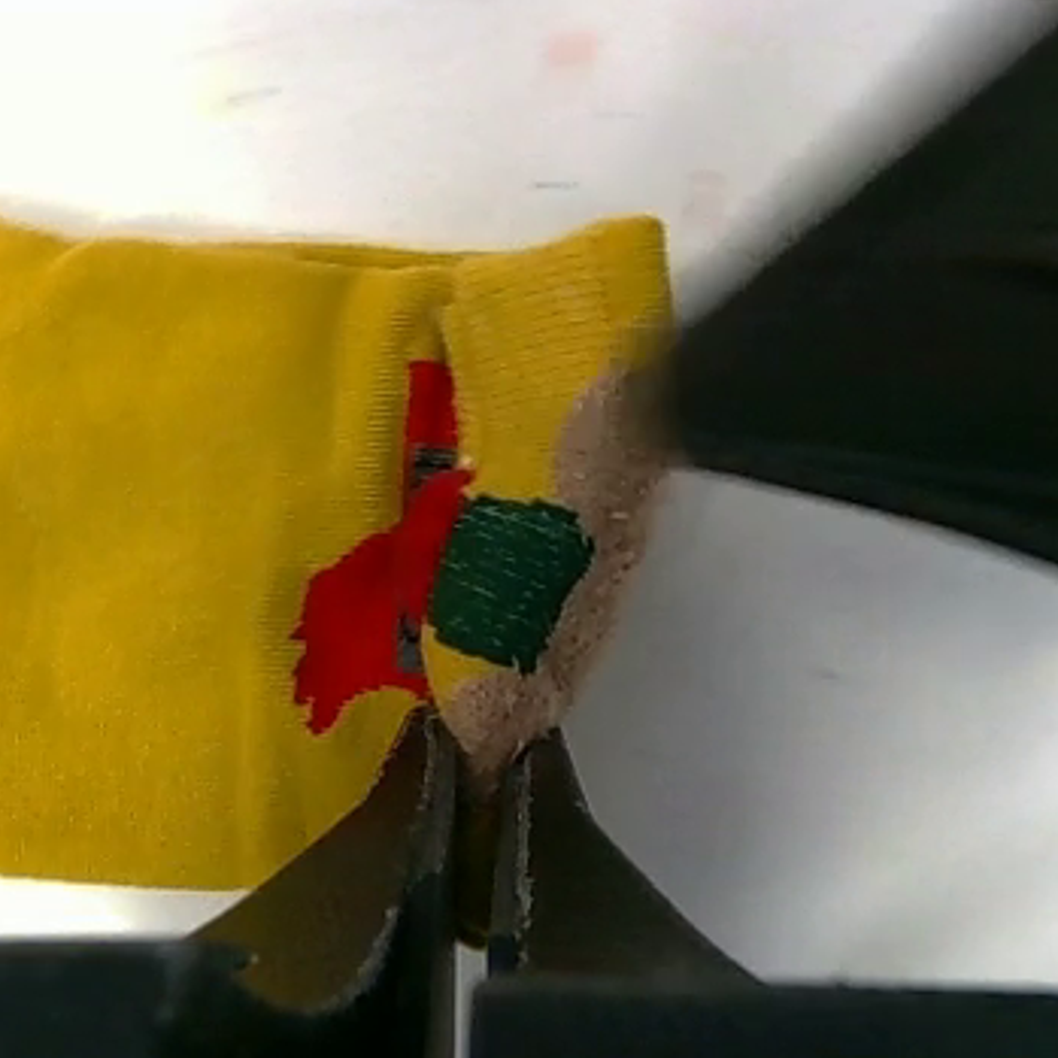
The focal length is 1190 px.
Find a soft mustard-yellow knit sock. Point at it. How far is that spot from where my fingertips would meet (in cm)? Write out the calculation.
Where the fingertips would meet: pixel (497, 743), depth ~ 14.9 cm
Soft mustard-yellow knit sock: pixel (13, 550), depth ~ 14.7 cm
Ahead = object depth - fingertip depth = 14.7 - 14.9 = -0.2 cm
Right of the fingertips ~ -6.0 cm
Down from the fingertips ~ -2.4 cm
Total distance = sqrt(ahead**2 + right**2 + down**2) = sqrt((-0.2)**2 + (-6.0)**2 + (-2.4)**2) = 6.5 cm
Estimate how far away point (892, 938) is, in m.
0.178
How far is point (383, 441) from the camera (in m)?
0.149
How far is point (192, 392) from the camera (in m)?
0.149
